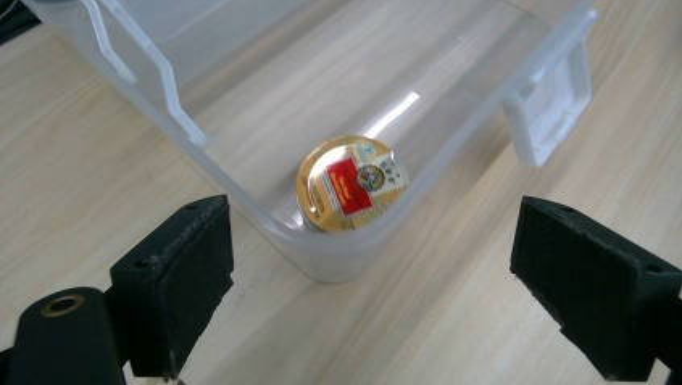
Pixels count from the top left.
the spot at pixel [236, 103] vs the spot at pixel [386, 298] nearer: the spot at pixel [386, 298]
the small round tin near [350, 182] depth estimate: 8.5 in
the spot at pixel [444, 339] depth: 8.0 in
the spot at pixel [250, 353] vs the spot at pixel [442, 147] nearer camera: the spot at pixel [250, 353]
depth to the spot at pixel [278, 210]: 9.3 in
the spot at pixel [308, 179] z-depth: 8.5 in
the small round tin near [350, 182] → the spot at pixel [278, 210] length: 2.2 in
